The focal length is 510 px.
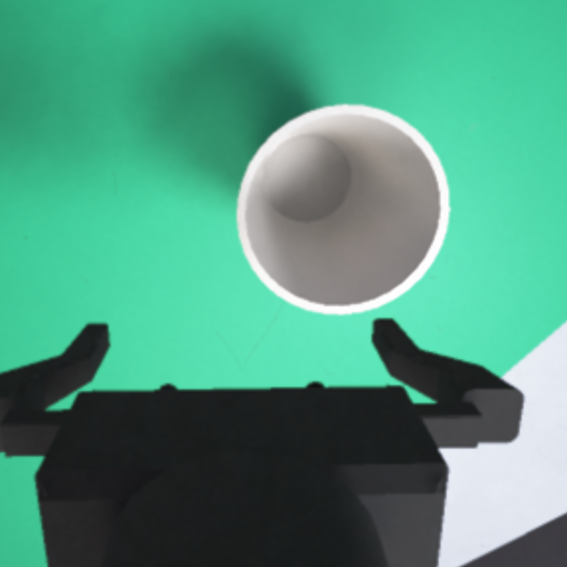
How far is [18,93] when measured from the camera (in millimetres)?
264

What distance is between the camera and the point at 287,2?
10.32 inches

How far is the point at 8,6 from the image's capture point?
24.9cm

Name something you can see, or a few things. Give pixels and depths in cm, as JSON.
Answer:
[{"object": "cup", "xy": [342, 210], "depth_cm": 29.2}]

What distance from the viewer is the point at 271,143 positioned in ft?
0.604

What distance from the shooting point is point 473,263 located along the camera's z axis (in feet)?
1.059

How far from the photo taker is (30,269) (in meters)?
0.298

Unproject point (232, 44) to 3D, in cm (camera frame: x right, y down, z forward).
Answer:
(-2.9, -13.2, 26.6)

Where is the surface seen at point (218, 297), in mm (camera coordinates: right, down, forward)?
(-41, 6, 315)

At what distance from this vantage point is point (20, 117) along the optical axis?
268 millimetres

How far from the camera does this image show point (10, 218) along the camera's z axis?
286 millimetres

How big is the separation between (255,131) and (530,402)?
253 millimetres
